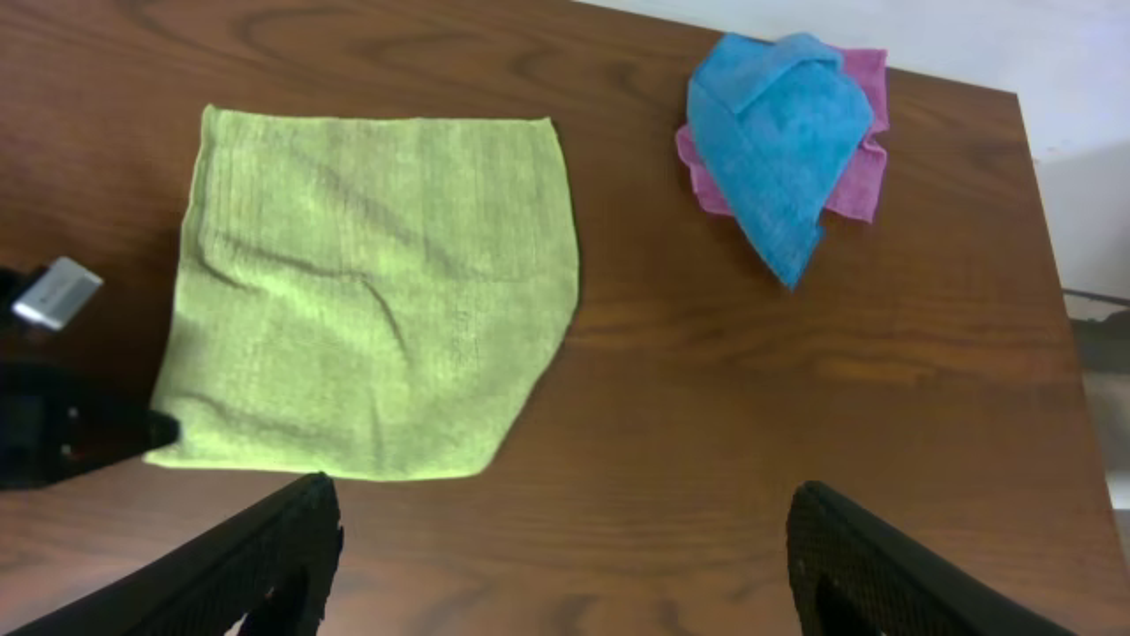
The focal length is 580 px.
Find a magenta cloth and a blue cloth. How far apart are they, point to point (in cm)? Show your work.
Magenta cloth: pixel (853, 202), depth ≈ 53.6 cm
Blue cloth: pixel (779, 112), depth ≈ 50.0 cm
Difference across the image ≈ 11.0 cm
Depth difference = 53.6 − 50.0 = 3.6 cm
Total distance = √(difference across the image² + depth difference²) = √(11.0² + 3.6²) = 11.6 cm
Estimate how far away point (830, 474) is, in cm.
45.5
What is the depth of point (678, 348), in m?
0.47
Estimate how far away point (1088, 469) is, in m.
0.50
